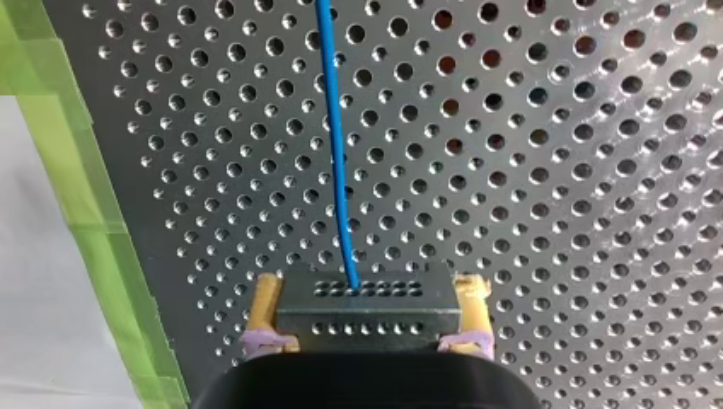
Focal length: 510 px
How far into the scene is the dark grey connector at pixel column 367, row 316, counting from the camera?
The depth of the dark grey connector at pixel column 367, row 316 is 4.4 inches.
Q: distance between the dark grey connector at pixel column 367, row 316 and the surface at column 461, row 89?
As the crow flies, the dark grey connector at pixel column 367, row 316 to the surface at column 461, row 89 is 6.4 inches.
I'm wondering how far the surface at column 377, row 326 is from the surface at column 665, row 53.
The direct distance between the surface at column 665, row 53 and the surface at column 377, row 326 works out to 7.7 inches.
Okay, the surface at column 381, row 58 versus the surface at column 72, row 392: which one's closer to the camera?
Measured from the camera, the closer of the surface at column 381, row 58 and the surface at column 72, row 392 is the surface at column 381, row 58.
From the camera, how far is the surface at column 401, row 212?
The distance from the camera to the surface at column 401, row 212 is 11.0 inches.
